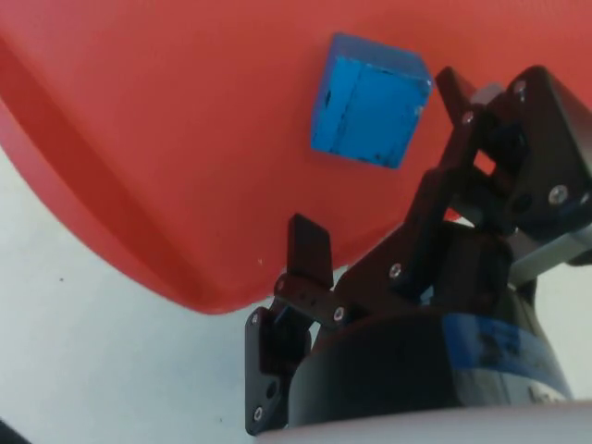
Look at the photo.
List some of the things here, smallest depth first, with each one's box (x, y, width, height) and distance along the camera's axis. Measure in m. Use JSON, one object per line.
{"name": "blue cube", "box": [311, 33, 122, 135], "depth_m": 0.275}
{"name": "red plastic tray", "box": [0, 0, 592, 313], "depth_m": 0.345}

